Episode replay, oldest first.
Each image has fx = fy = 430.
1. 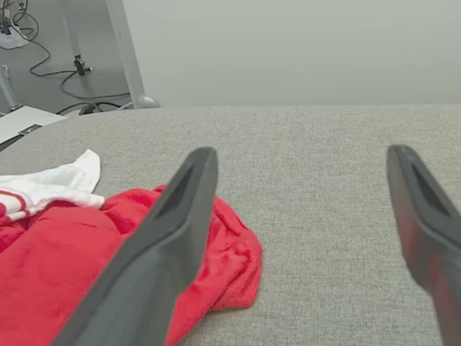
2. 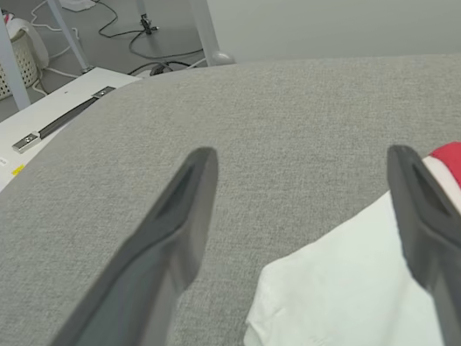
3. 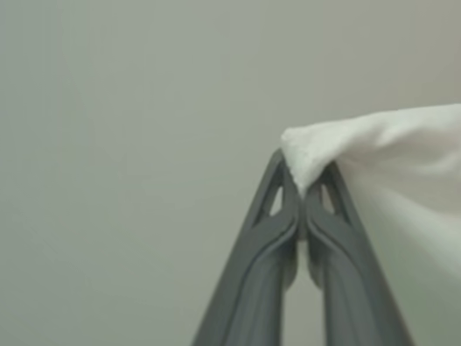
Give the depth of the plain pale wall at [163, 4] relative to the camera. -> ~11.7 inches
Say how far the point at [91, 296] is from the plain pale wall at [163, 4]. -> ~8.8 inches
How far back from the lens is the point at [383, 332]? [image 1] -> ~8.7 inches
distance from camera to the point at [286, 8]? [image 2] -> ~22.1 inches
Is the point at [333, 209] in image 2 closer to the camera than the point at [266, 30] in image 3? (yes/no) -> yes
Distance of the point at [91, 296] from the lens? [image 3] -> ~13.6 inches
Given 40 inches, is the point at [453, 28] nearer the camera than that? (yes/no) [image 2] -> yes
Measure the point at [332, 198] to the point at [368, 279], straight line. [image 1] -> ~2.8 inches
